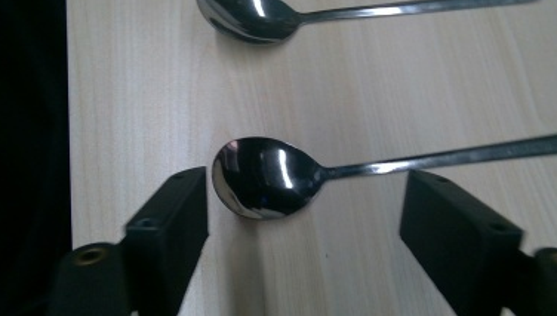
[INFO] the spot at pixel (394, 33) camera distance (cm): 17.1
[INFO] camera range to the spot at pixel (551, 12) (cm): 17.9
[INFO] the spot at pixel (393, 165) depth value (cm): 15.6
